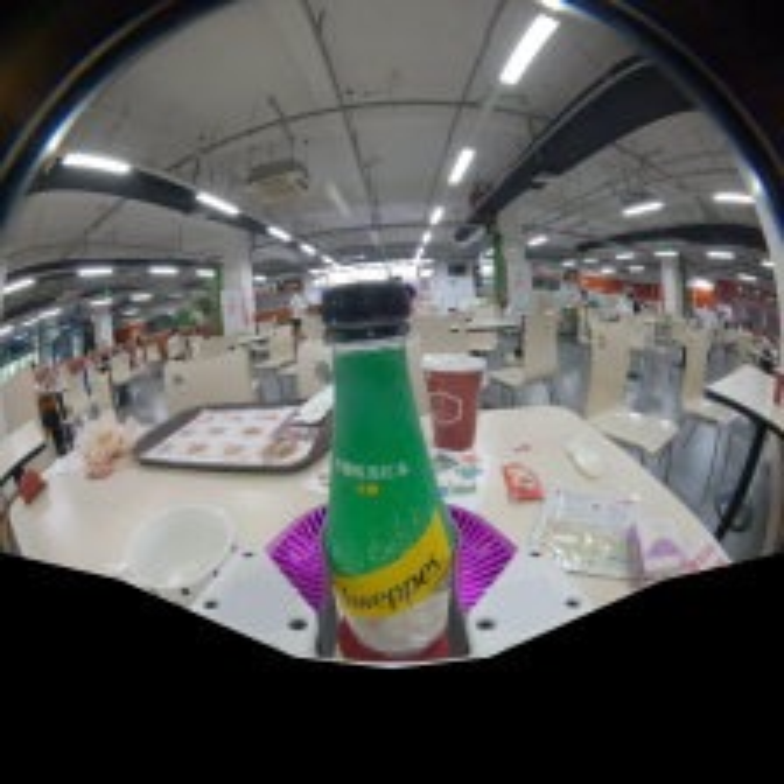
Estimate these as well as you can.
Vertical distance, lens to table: 8 inches
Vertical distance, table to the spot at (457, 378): 4 inches
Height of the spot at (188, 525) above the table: 3 inches
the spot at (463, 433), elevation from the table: 1 inch
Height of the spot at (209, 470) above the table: 0 inches
